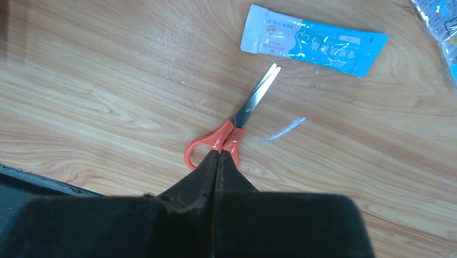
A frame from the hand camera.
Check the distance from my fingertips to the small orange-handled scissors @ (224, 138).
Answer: 14mm
